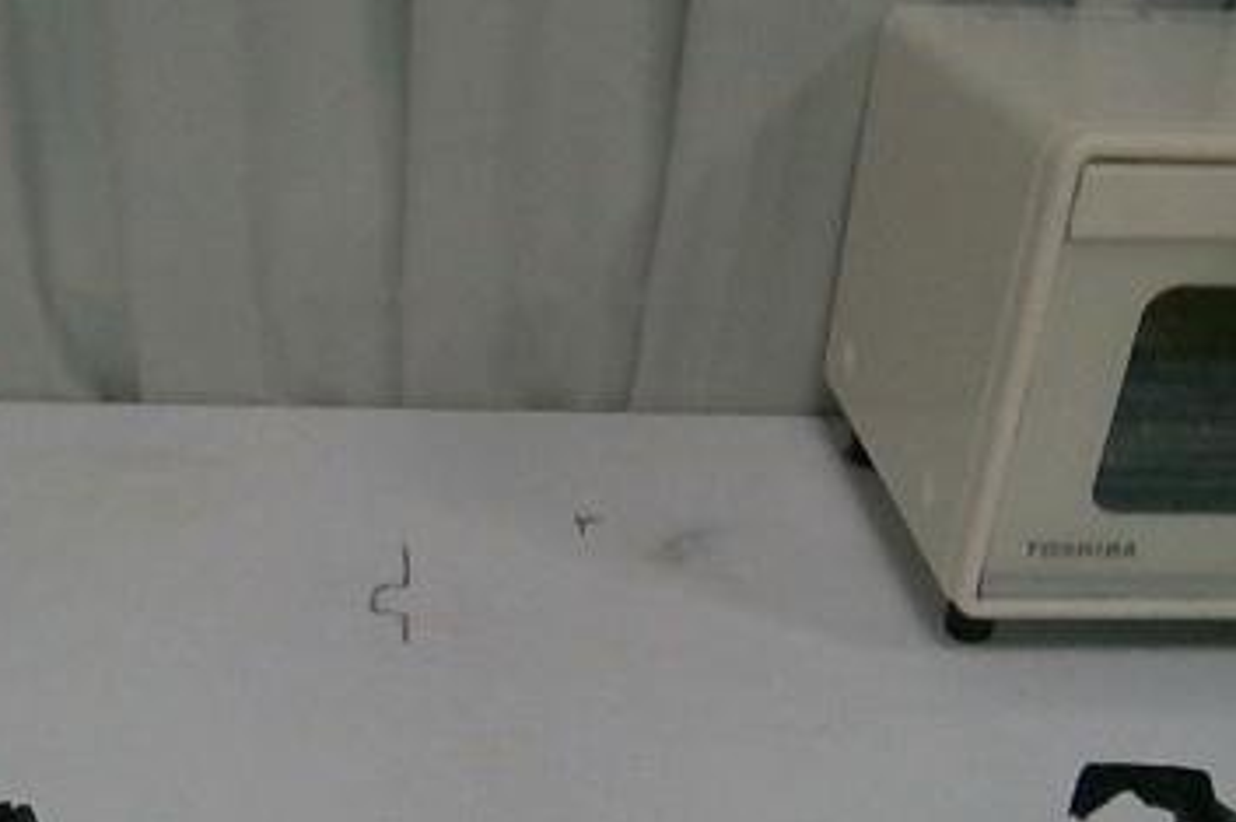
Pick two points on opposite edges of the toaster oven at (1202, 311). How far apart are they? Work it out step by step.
Physical size ≈ 23.5 cm
Endpoints: (1202, 19), (1202, 617)
Apparent size = 617 - 19 = 598 px
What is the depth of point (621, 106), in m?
0.596
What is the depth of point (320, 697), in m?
0.523
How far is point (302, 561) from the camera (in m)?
0.592
